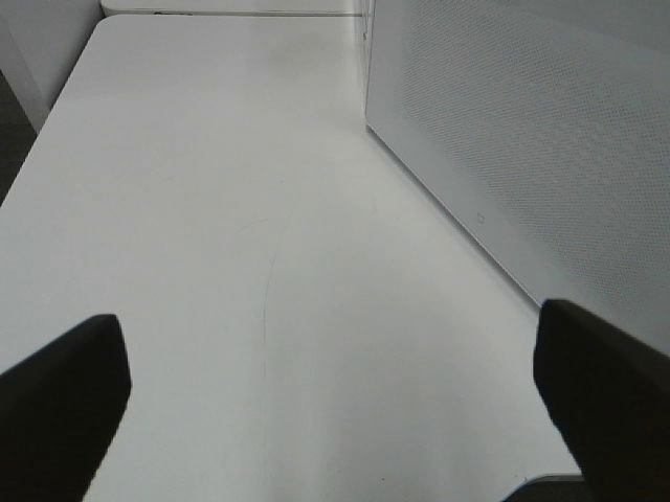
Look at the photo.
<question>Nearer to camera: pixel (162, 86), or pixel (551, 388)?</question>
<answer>pixel (551, 388)</answer>
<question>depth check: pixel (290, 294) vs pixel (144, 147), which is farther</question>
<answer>pixel (144, 147)</answer>
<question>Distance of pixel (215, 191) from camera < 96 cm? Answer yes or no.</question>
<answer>yes</answer>
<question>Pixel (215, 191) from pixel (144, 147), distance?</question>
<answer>~10.5 cm</answer>
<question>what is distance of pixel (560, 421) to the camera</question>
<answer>~11.2 cm</answer>
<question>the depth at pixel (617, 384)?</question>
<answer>~9.2 cm</answer>
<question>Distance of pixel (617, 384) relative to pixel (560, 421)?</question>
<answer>~2.5 cm</answer>
